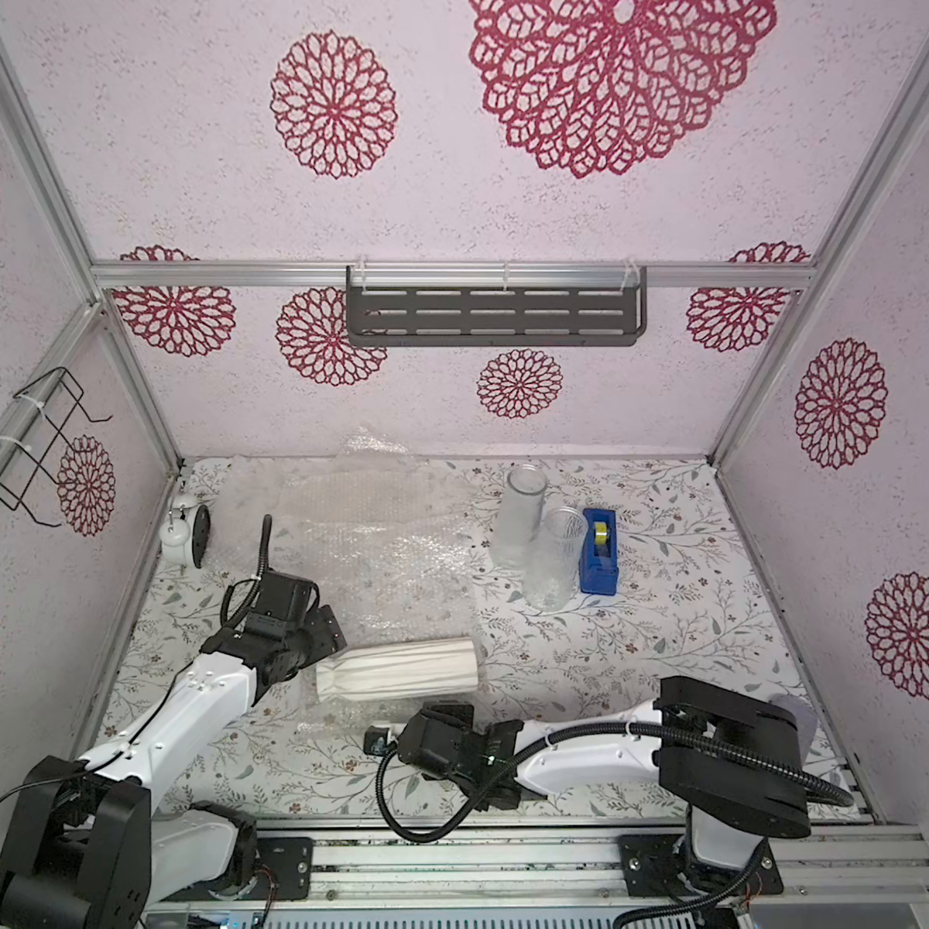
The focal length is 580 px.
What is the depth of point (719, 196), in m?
0.88
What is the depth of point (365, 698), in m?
0.88
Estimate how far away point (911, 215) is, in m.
0.80
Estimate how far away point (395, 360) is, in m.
1.11
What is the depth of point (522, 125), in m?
0.80
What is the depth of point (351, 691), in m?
0.86
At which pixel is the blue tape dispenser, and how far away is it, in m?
(598, 570), 0.981 m
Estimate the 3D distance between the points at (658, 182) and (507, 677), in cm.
78.8
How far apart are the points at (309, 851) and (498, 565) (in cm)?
54.5
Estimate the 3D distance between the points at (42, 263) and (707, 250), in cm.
103.0
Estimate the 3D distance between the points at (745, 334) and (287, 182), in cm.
84.0
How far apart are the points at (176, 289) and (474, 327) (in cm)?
51.2
